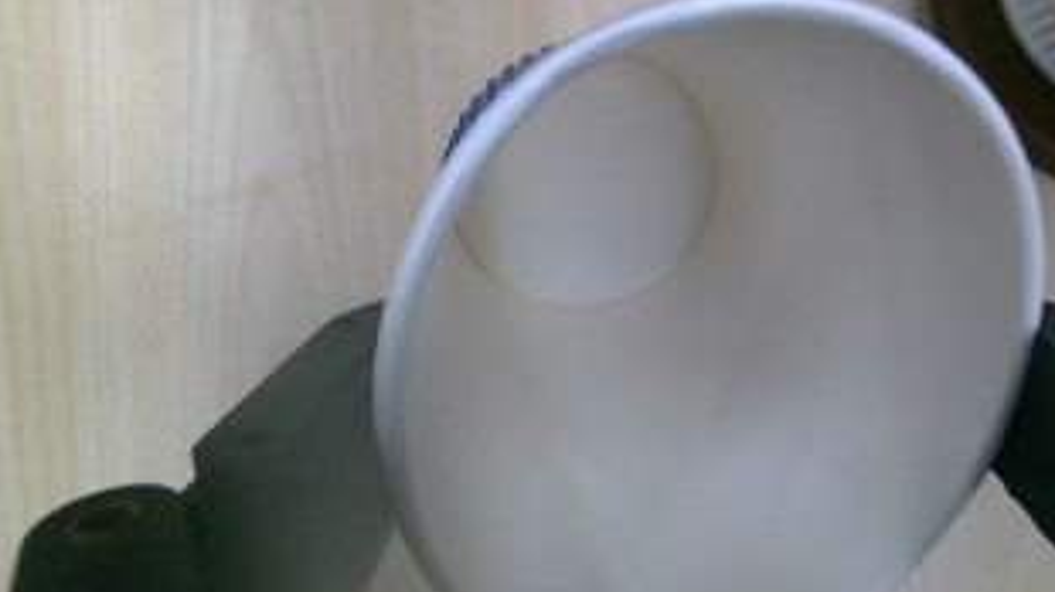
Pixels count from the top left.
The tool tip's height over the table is 6.5 centimeters.
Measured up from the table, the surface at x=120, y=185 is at 0.0 centimeters.
